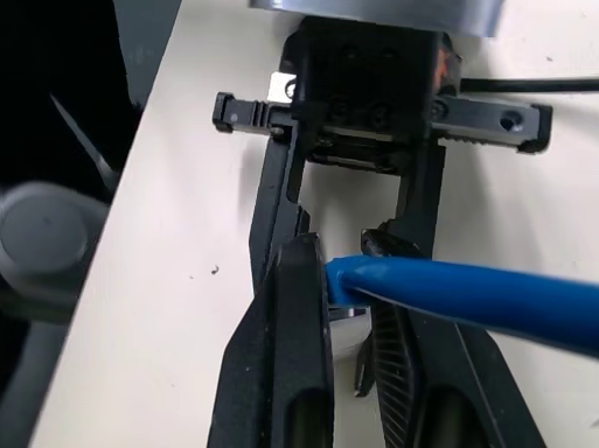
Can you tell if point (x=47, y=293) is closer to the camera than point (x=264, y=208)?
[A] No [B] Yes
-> A
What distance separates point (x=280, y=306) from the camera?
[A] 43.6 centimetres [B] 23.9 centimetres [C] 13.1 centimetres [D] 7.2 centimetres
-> D
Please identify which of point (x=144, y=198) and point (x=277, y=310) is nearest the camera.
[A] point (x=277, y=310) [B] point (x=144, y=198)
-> A
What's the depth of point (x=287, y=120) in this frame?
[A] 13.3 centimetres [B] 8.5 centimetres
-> A
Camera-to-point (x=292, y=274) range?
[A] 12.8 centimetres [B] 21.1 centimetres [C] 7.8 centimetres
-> C
